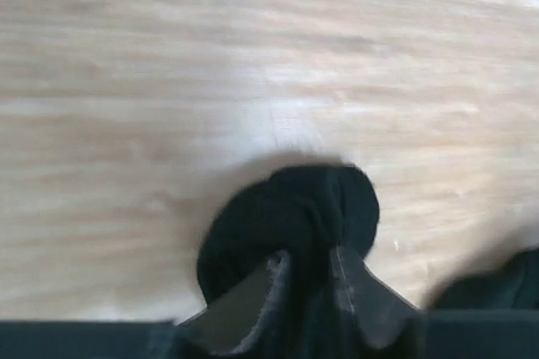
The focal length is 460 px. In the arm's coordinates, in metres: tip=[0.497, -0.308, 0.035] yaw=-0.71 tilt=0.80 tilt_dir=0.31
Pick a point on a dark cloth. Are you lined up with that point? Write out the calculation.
Dark cloth: pixel (313, 208)
Where the gripper would land, going straight down: (292, 232)
Error right in the picture ≈ 0.001 m
Error up in the picture ≈ 0.011 m
Picture right, in the arm's axes = (cos(yaw), sin(yaw)) = (cos(-0.71), sin(-0.71)) = (0.758, -0.652)
Picture up, in the arm's axes = (-sin(yaw), cos(yaw)) = (0.652, 0.758)
Move = error right × picture right + error up × picture up = 0.001 × (0.758, -0.652) + 0.011 × (0.652, 0.758) = (0.008, 0.008) m
Goal = tip + move = (0.497, -0.308) + (0.008, 0.008) = (0.505, -0.300) m
Distance to move = √(0.008² + 0.008²) = 0.011 m
Lined up (within 0.02 m)? 0.011 < 0.02, so yes
